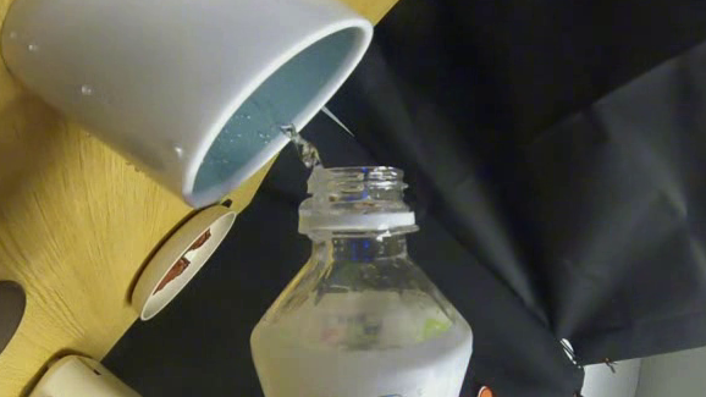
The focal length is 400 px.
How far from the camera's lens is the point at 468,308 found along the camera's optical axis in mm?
940

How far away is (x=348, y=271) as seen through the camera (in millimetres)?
91

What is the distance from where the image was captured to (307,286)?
0.298 ft

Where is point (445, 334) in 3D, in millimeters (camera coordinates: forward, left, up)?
(82, -21, -34)

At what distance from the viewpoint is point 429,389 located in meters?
0.08

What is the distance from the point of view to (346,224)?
0.300 ft

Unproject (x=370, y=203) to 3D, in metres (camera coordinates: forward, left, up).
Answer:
(0.094, -0.004, -0.001)

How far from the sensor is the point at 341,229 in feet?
0.30

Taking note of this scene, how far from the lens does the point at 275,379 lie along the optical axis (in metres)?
0.08

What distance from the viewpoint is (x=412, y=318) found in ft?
0.27
